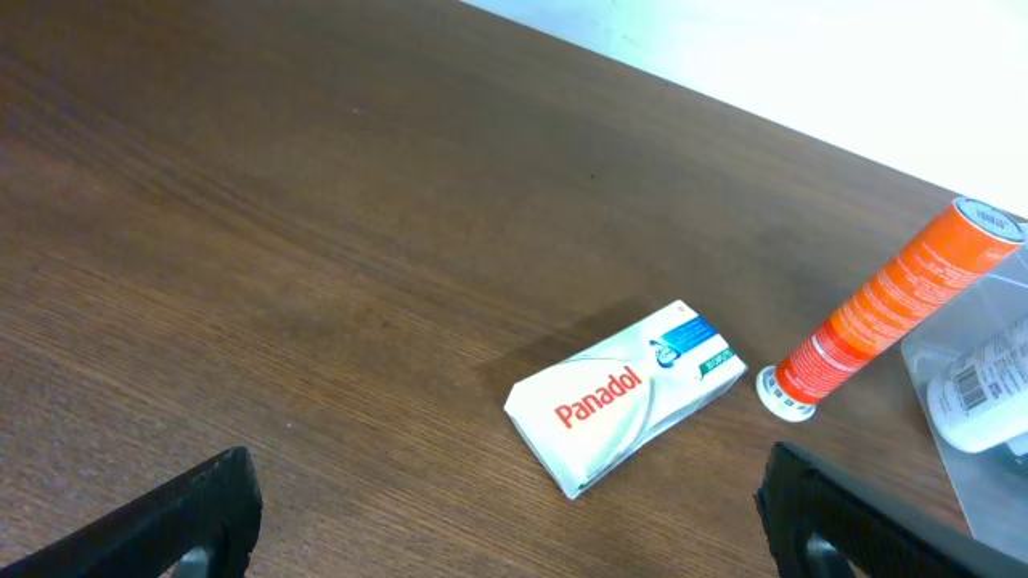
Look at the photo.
Please say whether the orange tube appears left or right of the white-and-blue Panadol carton at (595, 407) in the photo. Right
Is the 0.01 m opening of the gripper wide enough for the orange tube? Return a boolean. False
Is the white-and-blue Panadol carton at (595, 407) thinner than 0.039 m in width? Return a boolean. False
